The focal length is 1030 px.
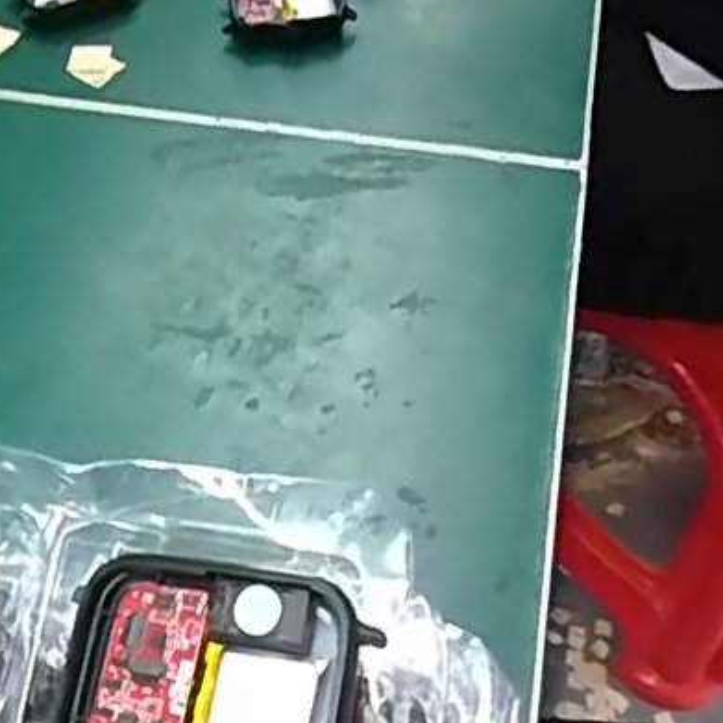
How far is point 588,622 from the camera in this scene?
103.2 centimetres

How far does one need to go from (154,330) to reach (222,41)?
133mm

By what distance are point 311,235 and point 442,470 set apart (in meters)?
0.09

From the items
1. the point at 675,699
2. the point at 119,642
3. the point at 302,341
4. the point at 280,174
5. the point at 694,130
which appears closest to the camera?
the point at 119,642

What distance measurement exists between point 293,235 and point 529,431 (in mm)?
101

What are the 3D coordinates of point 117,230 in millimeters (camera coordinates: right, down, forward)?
(-80, -43, 334)

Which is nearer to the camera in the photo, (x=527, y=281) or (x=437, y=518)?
(x=437, y=518)

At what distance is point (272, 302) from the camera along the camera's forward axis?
0.32 meters

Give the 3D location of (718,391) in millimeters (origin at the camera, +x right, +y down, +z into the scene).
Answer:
(254, 22, 773)

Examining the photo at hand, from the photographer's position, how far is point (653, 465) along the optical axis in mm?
1162

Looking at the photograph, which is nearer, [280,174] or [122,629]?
[122,629]

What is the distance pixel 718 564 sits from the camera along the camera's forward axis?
888 mm

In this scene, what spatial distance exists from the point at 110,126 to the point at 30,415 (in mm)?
119

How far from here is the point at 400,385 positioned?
0.30m

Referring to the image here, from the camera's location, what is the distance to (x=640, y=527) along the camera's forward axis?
3.696 ft

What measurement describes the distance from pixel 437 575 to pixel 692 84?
41.6 cm

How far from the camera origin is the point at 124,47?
38.6 centimetres

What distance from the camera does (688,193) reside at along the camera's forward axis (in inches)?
24.54

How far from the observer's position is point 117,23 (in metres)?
0.39

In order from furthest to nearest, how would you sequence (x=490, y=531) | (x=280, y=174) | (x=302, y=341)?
(x=280, y=174) → (x=302, y=341) → (x=490, y=531)

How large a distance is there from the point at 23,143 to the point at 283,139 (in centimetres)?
9.2

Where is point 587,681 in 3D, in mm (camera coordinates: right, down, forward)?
(212, 304, 998)
